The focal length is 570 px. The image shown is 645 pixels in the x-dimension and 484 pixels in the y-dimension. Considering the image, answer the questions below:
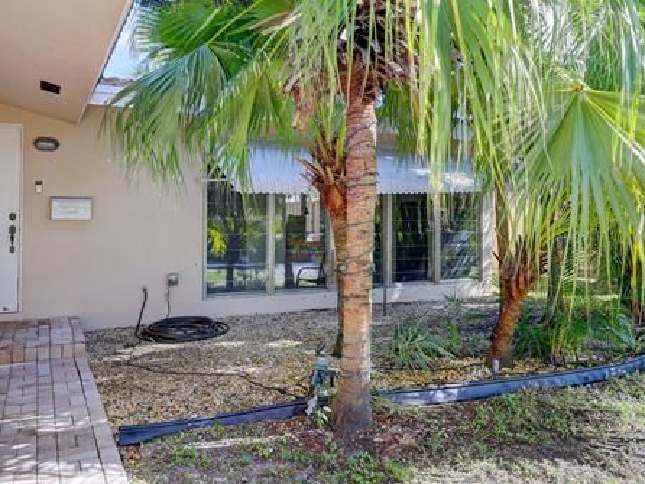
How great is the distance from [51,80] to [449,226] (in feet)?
34.0

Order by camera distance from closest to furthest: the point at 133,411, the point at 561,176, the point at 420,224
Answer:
the point at 561,176 → the point at 133,411 → the point at 420,224

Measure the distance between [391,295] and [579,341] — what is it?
6.12 m

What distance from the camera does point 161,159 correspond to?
717 centimetres

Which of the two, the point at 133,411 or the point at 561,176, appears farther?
the point at 133,411

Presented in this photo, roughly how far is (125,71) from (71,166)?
7.42 feet

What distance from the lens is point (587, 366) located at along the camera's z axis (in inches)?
355

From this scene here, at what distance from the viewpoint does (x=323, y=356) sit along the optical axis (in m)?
6.90

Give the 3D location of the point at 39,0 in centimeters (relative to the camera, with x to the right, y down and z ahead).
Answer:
(-271, -234, 542)

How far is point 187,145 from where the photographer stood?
24.5ft

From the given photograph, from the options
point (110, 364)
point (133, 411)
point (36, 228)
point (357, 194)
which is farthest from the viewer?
point (36, 228)

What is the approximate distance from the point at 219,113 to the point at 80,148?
554 cm

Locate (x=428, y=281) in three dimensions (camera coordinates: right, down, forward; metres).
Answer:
(2.91, 1.02, 15.33)

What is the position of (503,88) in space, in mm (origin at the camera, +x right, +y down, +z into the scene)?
(1327, -1122, 3961)

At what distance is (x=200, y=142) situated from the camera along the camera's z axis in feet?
25.5

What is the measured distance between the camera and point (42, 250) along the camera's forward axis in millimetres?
11248

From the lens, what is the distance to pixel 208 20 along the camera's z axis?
301 inches

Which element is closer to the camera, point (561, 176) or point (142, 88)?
point (561, 176)

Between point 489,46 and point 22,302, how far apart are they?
416 inches

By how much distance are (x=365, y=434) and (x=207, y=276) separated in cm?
730

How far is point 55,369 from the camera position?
874cm

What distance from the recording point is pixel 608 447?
20.6ft

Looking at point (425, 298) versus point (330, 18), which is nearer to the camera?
point (330, 18)
